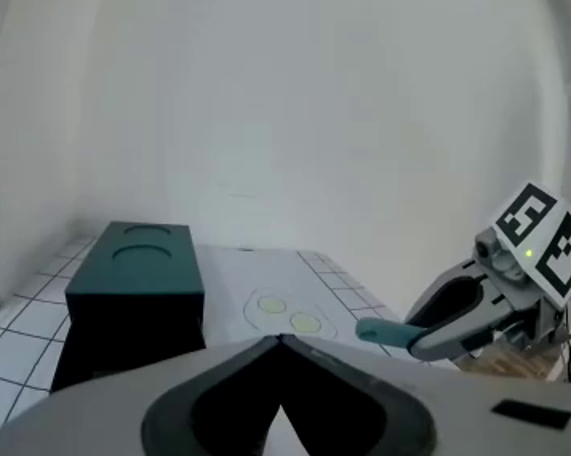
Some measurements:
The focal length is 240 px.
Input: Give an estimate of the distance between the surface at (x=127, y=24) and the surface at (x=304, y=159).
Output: 49.5 cm
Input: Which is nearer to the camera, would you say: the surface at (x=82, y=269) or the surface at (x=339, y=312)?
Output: the surface at (x=82, y=269)
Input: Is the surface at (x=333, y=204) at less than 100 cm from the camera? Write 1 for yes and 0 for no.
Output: 1
